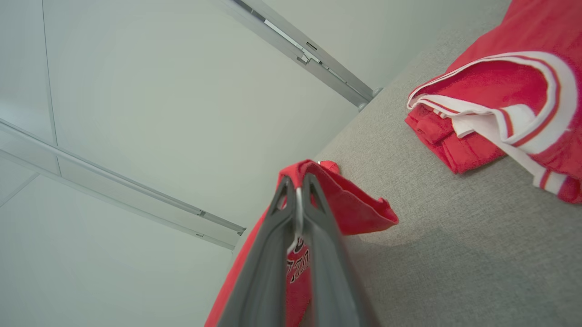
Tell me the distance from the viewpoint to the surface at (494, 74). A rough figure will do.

17 cm.

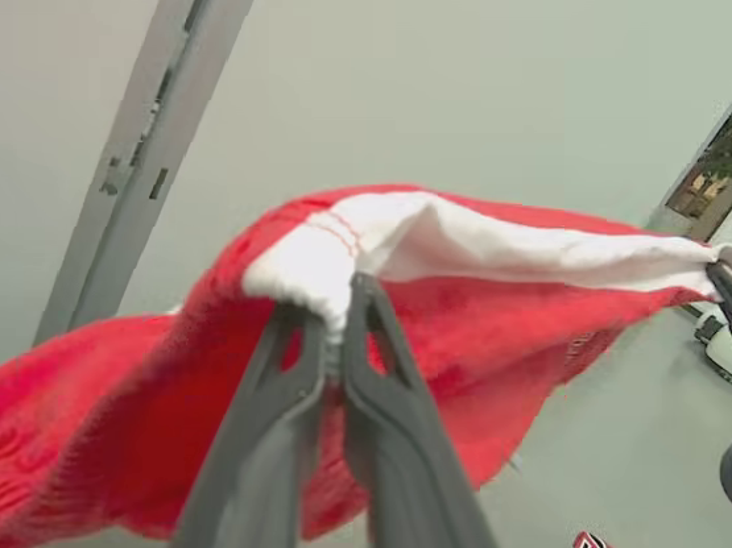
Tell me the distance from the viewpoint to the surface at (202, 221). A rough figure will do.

62 cm.

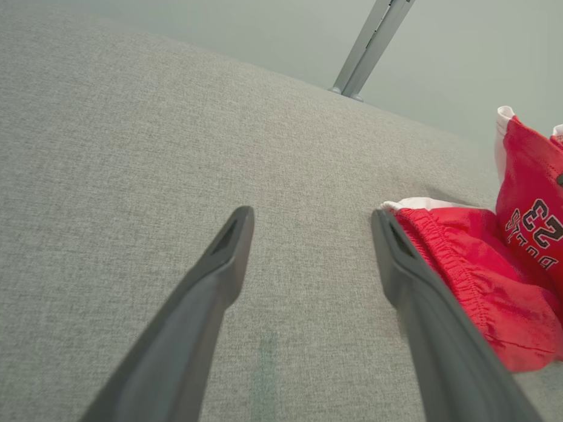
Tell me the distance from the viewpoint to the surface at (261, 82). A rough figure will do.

33 cm.

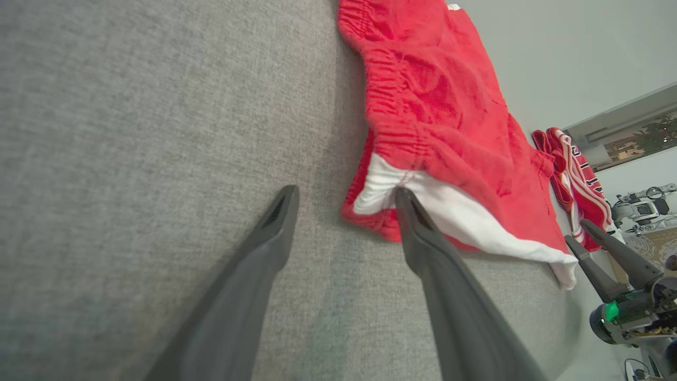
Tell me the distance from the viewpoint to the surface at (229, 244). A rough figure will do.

8 cm.

